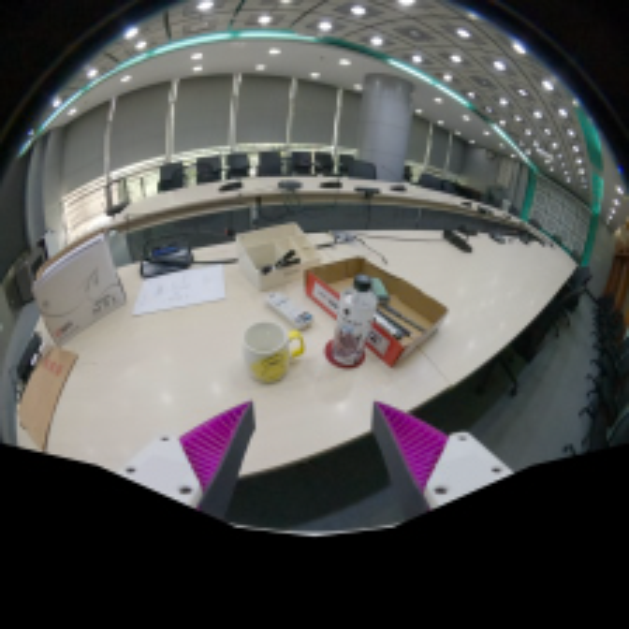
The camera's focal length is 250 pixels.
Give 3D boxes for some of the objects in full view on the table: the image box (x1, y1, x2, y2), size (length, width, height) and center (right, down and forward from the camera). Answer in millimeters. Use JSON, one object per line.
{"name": "white and yellow mug", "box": [244, 323, 306, 385], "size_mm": [105, 90, 86], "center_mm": [-76, 75, 457]}

